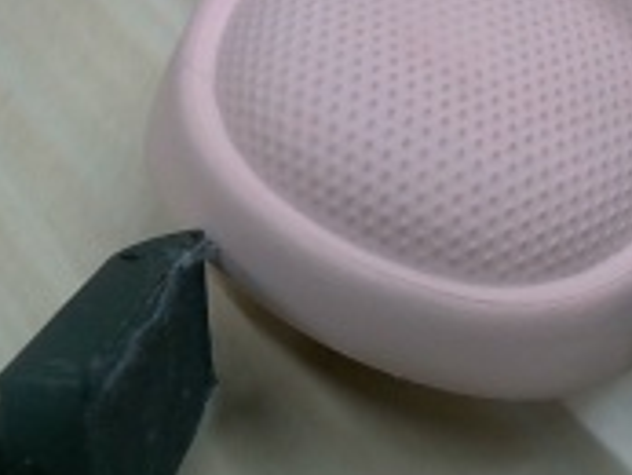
Input: Guess how far the spot at pixel (619, 443) is from the lens. Report lengths in inches. Digits only.
Output: 4.5
Input: Guess how far the pink slipper located at (495, 67) is from the lens. Report lengths in inches. Digits only.
Output: 3.9
Input: Guess how far the spot at pixel (20, 458) is from the lens. Report lengths in inches. Digits only.
Output: 2.6
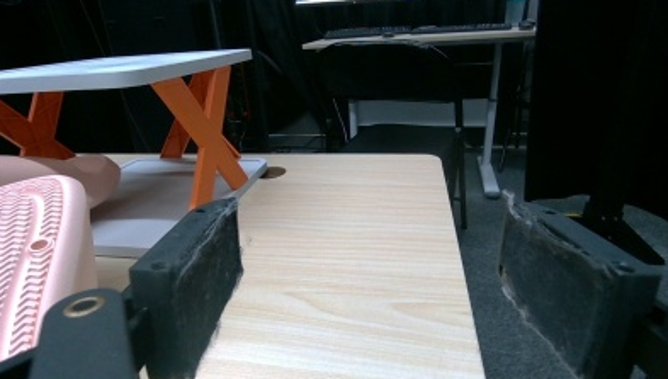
Input: Guess how far the upturned sole located at (17, 254) is from the lens. Report lengths in inches. Digits only.
Output: 8.7
Input: Guess how far the spot at pixel (298, 29) is from the lens. Report lengths in inches. Digits only.
Output: 86.4
Input: Guess how far the spot at pixel (334, 175) is from the lens. Report lengths in inches. Digits only.
Output: 20.6
